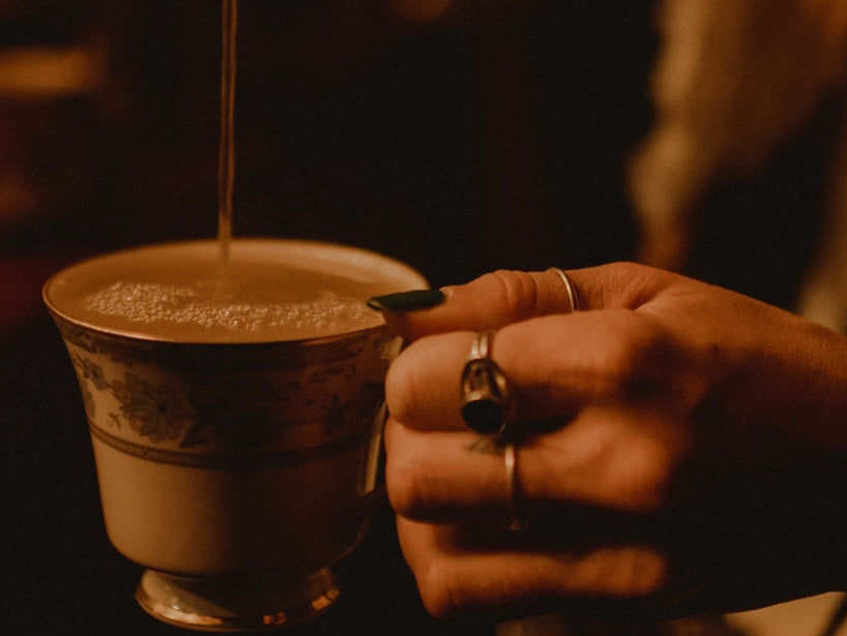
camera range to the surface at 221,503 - 400 mm
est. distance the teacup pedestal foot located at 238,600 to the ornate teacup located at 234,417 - 56 mm
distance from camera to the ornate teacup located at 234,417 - 392 mm
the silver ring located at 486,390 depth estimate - 363 mm
